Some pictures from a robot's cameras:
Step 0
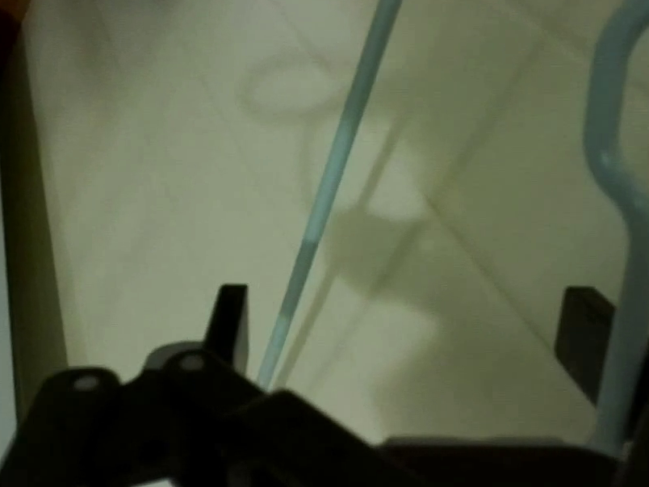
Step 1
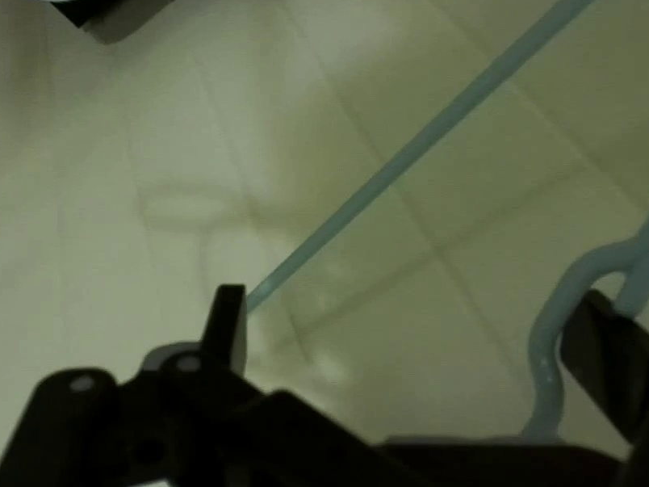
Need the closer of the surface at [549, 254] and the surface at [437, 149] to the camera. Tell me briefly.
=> the surface at [549, 254]
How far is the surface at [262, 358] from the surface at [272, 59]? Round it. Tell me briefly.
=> I'd say 24 cm.
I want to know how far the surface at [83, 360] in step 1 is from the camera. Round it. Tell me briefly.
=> Somewhere near 40 cm.
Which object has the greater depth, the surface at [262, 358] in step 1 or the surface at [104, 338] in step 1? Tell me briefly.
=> The surface at [104, 338] in step 1.
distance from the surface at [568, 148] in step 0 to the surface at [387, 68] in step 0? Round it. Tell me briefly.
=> I'd say 11 cm.
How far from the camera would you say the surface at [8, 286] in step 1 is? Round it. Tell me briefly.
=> Close to 49 cm.
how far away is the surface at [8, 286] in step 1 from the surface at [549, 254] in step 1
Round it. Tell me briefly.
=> I get 43 cm.
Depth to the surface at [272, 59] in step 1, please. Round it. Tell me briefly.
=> 45 cm.
